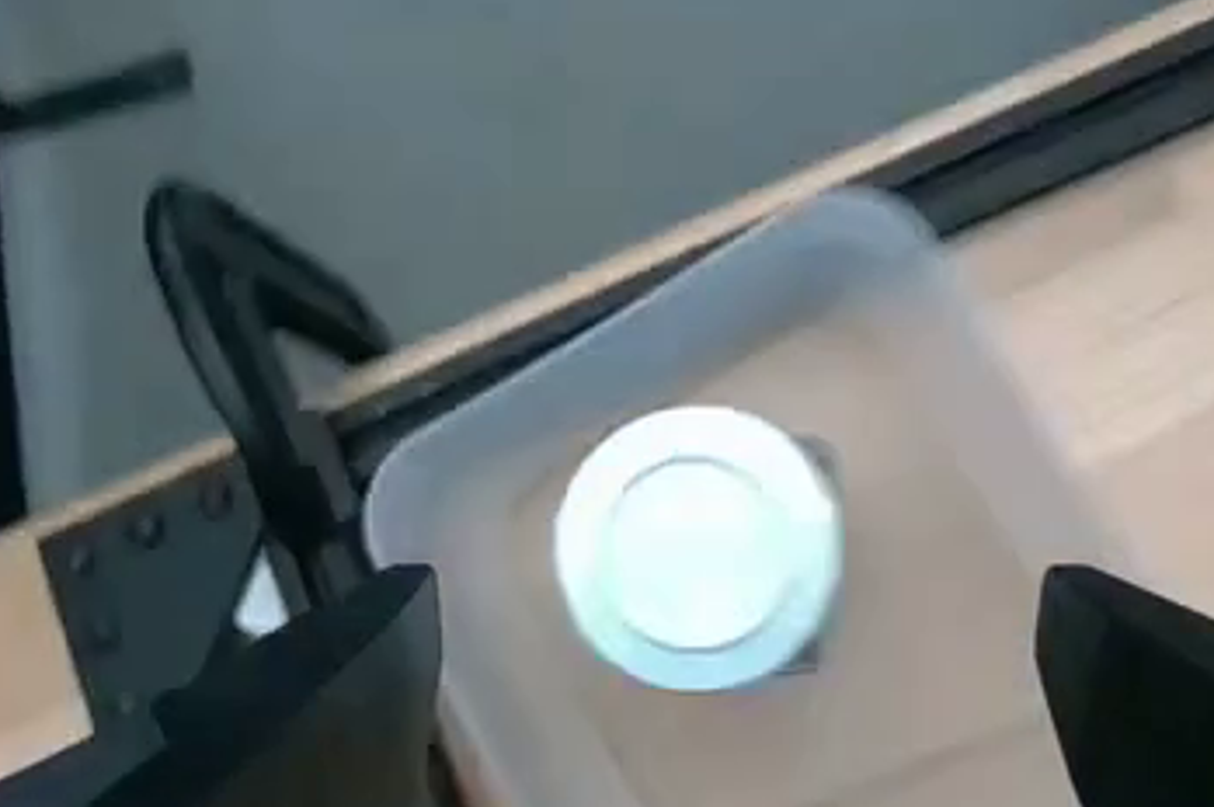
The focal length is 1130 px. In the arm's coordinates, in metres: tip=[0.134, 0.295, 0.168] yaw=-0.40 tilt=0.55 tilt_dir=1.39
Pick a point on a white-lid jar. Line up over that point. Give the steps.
White-lid jar: pixel (697, 551)
Where the gripper would land: (757, 638)
Offset right in the image ≈ -0.010 m
Offset up in the image ≈ 0.014 m
Image right, in the arm's axes = (cos(yaw), sin(yaw)) = (cos(-0.40), sin(-0.40)) = (0.921, -0.389)
Image up, in the arm's axes = (-sin(yaw), cos(yaw)) = (0.389, 0.921)
Move = offset right · image right + offset up · image up = -0.010 · (0.921, -0.389) + 0.014 · (0.389, 0.921) = (-0.004, 0.017) m
Target = tip + move = (0.134, 0.295) + (-0.004, 0.017) = (0.130, 0.312) m
Length of the move = √((-0.004)² + 0.017²) = 0.017 m
Lined up to begin with (within 0.02 m)? 0.017 < 0.02, so yes
